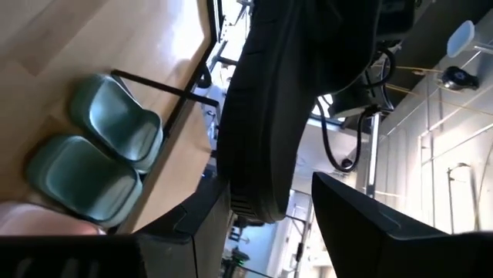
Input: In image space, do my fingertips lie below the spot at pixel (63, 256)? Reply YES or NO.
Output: NO.
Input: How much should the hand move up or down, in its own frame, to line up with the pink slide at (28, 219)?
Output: 5.4 in down.
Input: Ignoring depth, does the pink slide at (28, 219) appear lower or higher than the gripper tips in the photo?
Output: Lower.
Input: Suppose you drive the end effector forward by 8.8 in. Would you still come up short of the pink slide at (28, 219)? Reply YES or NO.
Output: NO.
